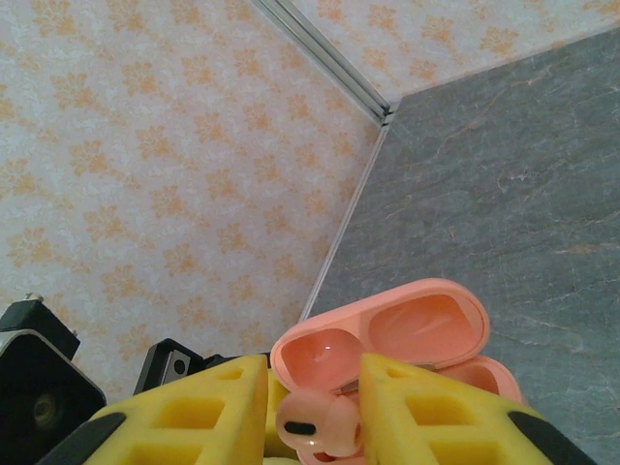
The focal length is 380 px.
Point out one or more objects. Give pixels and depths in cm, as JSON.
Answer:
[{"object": "open case", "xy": [426, 325], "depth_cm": 9.7}, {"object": "small coral-red plastic earbud", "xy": [318, 421], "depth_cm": 9.5}]

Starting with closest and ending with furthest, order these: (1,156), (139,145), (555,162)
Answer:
(555,162)
(1,156)
(139,145)

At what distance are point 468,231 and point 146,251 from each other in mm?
474

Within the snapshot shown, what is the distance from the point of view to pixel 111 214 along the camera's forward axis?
0.56 metres

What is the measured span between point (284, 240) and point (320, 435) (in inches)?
25.14

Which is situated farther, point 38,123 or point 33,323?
point 38,123

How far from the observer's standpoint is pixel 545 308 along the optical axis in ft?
1.25

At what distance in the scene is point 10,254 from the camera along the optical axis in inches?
19.39

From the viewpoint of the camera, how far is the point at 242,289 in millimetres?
685

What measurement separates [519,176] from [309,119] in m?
0.41

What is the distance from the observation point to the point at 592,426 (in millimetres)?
311

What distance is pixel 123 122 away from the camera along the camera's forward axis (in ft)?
1.85

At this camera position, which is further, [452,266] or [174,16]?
[174,16]

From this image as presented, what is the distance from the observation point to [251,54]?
0.68 meters

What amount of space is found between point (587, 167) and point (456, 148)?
0.19 m

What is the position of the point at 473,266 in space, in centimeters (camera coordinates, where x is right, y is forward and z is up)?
(19.6, 46.4, -4.6)

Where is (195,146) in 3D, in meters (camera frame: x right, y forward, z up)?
(-0.197, 0.625, 0.137)

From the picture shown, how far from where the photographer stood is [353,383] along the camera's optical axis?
10.4 cm
